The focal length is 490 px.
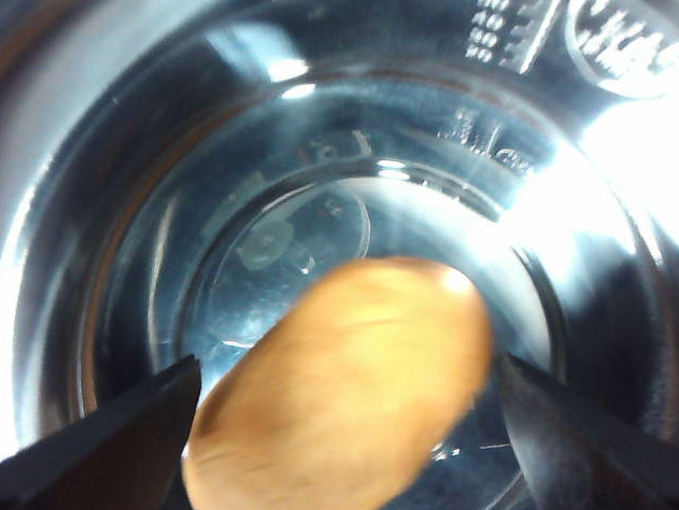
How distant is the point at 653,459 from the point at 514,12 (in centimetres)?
9.1

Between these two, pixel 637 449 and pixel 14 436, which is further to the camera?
pixel 14 436

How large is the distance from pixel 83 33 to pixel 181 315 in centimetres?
9.8

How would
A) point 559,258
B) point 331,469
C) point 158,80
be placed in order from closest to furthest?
point 331,469 → point 158,80 → point 559,258

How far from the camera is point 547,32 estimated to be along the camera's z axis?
10.6 centimetres

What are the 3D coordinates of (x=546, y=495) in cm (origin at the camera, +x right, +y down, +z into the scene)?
(4.3, 5.0, 10.0)

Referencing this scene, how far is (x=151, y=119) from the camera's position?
0.465ft

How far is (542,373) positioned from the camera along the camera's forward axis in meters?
0.112

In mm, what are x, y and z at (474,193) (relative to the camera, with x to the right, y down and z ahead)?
(46, -21, 167)

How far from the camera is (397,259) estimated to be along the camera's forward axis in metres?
0.116

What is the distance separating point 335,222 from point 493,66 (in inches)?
3.24

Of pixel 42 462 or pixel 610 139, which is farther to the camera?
pixel 610 139

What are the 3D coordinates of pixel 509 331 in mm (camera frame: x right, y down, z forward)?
(58, 26, 165)

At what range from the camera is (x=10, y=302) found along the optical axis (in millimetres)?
135

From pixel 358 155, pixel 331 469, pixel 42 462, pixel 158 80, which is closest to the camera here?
pixel 42 462

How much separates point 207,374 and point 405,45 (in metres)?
0.129

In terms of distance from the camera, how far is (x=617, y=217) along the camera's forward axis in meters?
0.128

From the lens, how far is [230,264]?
0.613 ft

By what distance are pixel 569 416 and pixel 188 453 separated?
81 millimetres

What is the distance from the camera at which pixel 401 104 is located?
15.3 cm

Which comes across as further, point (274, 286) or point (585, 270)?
point (274, 286)

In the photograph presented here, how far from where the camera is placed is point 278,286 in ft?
0.620

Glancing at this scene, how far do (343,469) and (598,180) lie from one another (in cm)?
9.6
